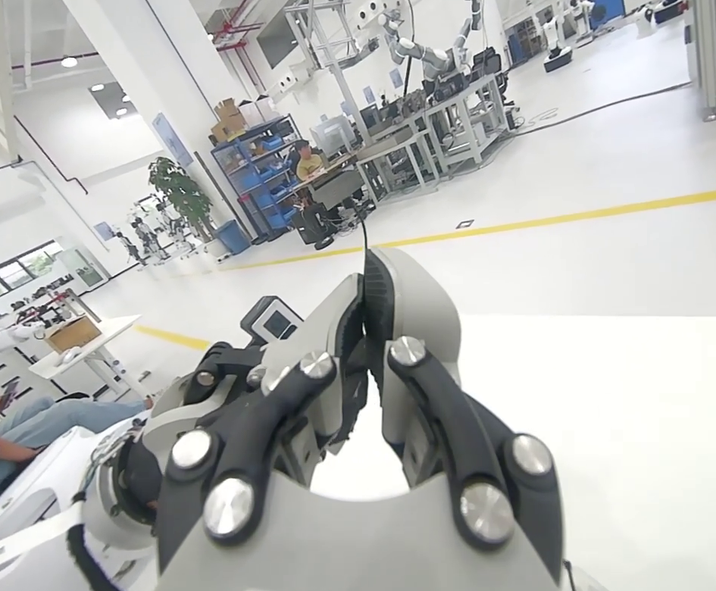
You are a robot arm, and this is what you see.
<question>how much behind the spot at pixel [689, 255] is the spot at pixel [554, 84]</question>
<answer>10 ft.</answer>
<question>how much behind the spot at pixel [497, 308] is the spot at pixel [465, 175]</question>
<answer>7 ft.</answer>
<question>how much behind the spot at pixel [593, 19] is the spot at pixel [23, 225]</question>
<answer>3 ft.</answer>
